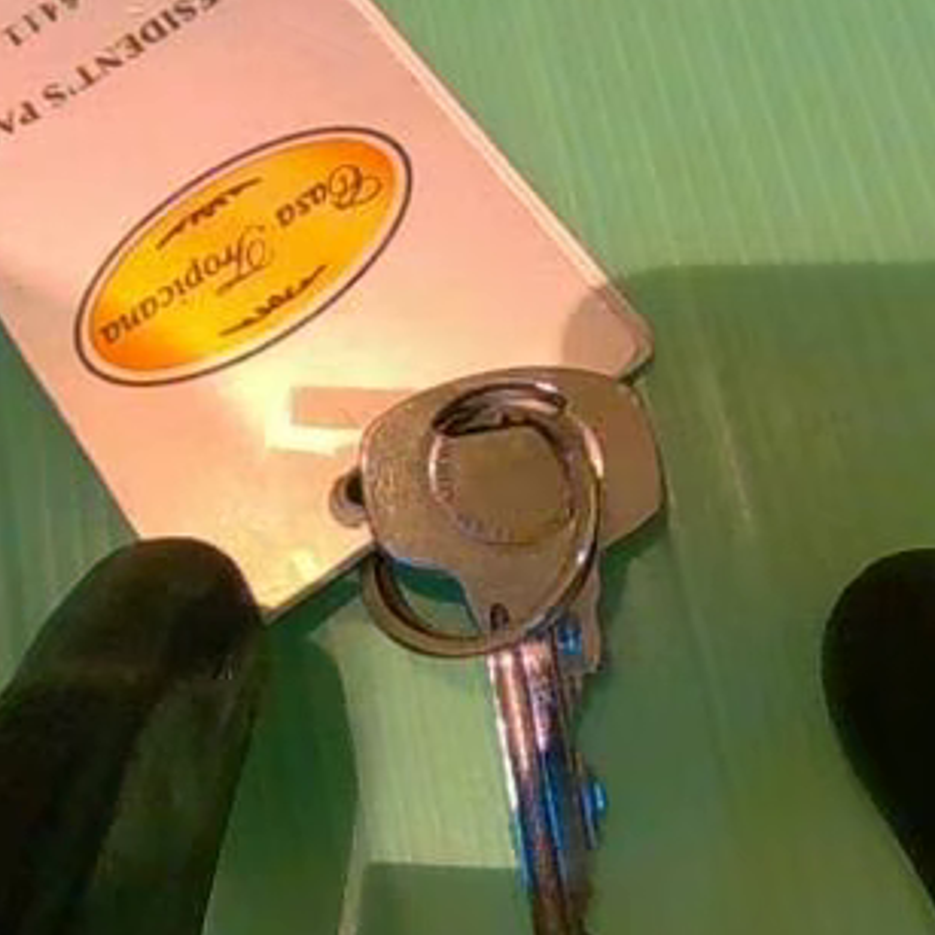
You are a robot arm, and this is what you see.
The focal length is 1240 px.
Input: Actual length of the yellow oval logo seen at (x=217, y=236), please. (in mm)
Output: 37 mm end to end.
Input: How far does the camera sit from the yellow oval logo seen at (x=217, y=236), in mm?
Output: Roughly 120 mm from the viewpoint.
